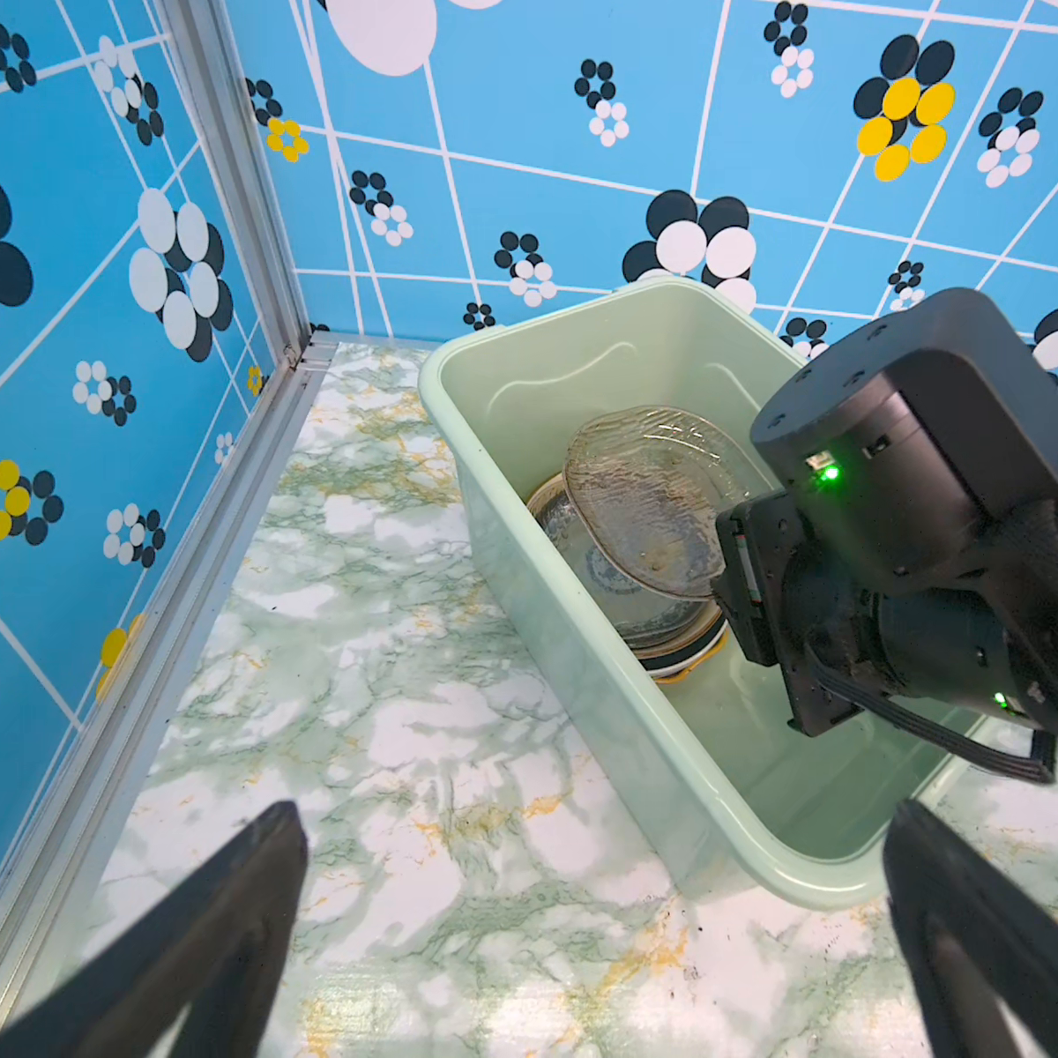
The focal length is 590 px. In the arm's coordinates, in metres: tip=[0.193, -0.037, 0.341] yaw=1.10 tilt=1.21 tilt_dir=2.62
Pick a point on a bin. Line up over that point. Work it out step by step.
Bin: pixel (533, 384)
Going straight down, the gripper lands at: (507, 1008)
Error right in the picture: about -0.014 m (measured in the arm's xy plane; from this camera angle, the point appears right of the landing spot)
Error up in the picture: about 0.343 m
Picture right, in the arm's axes = (cos(yaw), sin(yaw)) = (cos(1.10), sin(1.10)) = (0.454, 0.891)
Picture up, in the arm's axes = (-sin(yaw), cos(yaw)) = (-0.891, 0.454)
Move = error right * picture right + error up * picture up = -0.014 * (0.454, 0.891) + 0.343 * (-0.891, 0.454) = (-0.312, 0.143) m
New position = tip + move = (0.193, -0.037) + (-0.312, 0.143) = (-0.119, 0.106) m
Distance to move = sqrt((-0.312)^2 + 0.143^2) = 0.343 m
Lined up already (within 0.02 m)? 0.343 >= 0.02, so no
